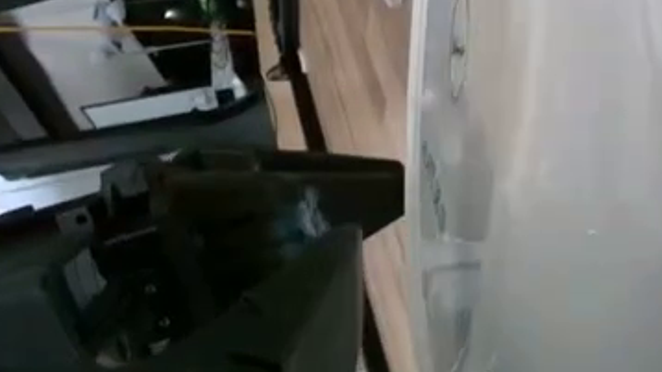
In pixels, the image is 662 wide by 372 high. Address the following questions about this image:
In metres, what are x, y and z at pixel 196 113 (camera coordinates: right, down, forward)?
(-0.501, -0.276, 2.326)

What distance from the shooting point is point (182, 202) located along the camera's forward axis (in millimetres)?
184

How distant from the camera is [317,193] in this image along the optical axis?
200 millimetres

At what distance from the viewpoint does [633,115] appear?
128 millimetres

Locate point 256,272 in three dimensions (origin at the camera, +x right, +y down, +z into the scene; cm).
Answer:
(-2.3, 2.7, 19.1)

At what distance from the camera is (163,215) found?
7.06 inches

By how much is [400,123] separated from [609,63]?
223 mm

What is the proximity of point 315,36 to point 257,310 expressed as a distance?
0.578 metres

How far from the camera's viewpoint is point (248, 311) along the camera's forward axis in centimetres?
7.2

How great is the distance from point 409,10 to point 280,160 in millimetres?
130

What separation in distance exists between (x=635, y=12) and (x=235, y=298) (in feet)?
0.445

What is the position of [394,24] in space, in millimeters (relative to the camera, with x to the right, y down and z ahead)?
(37, -93, 339)

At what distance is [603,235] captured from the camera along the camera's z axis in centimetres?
14.5

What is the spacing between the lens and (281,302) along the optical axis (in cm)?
7.6

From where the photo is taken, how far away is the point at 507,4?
0.192 meters

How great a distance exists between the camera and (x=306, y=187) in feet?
0.652

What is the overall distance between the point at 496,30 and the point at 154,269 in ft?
0.441
